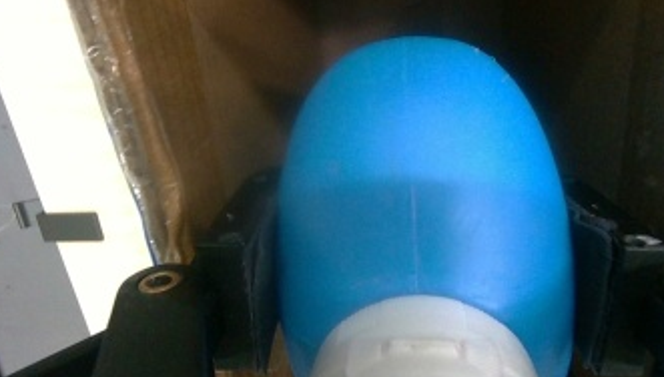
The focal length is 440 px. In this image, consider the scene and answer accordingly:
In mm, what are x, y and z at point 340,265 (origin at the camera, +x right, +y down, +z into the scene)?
(1, 13, 73)

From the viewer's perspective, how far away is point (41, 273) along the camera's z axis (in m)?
1.111

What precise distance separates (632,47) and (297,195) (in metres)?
0.076

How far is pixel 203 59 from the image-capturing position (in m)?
0.096

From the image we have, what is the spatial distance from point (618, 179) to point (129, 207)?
0.283 meters

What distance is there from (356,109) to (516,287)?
4.1 centimetres

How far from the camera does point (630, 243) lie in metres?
0.066

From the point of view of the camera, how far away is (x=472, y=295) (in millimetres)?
67

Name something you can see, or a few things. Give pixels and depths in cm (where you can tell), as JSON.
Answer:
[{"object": "blue bottle", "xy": [426, 199], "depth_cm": 7.0}, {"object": "white cap", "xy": [422, 359]}]

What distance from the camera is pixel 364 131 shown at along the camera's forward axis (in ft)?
0.252

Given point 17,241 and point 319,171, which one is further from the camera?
point 17,241

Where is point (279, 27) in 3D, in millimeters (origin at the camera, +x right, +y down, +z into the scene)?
(-18, -57, 153)

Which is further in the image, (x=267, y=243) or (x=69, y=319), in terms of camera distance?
(x=69, y=319)

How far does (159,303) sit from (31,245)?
123.8cm

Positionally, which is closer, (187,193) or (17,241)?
(187,193)

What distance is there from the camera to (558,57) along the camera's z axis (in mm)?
131

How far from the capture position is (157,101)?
0.256ft

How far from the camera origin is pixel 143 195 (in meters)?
0.078
